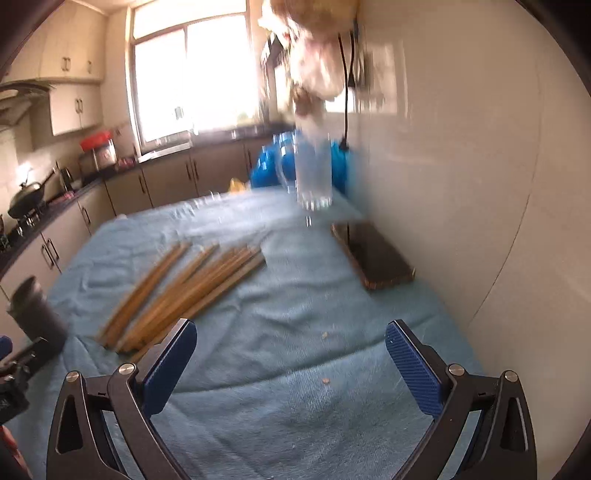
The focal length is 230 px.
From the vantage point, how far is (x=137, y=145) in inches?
53.85

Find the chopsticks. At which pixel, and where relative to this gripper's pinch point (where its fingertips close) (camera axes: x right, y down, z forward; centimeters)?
[184,291], offset (-14.7, 1.4, 15.4)

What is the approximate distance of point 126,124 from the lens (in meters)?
1.39

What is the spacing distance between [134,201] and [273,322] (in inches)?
64.50

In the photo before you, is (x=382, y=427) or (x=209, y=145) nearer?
(x=382, y=427)

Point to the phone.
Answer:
(373, 254)

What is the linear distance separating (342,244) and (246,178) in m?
1.26

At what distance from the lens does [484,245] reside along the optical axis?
254mm

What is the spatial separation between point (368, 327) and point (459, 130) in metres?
0.33

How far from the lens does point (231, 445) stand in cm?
13.2

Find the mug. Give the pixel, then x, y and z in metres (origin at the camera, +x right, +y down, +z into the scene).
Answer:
[314, 173], at (0.047, -0.170, 0.453)

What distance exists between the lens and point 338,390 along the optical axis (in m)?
0.17

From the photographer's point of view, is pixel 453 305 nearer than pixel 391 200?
Yes

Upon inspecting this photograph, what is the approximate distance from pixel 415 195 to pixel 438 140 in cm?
13.7

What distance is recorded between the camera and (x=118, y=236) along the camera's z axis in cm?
44.9

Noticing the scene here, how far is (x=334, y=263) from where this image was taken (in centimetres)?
32.6

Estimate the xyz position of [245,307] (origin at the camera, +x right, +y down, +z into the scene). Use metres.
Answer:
(-0.056, 0.063, 0.266)

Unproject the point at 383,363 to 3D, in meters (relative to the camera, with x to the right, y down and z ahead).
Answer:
(0.090, 0.106, 0.190)

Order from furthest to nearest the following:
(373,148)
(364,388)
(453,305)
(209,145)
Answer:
1. (209,145)
2. (373,148)
3. (453,305)
4. (364,388)

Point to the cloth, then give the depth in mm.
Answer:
[295,406], 164 mm

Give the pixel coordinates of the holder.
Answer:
(35, 314)

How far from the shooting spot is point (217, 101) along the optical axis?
5.209 feet
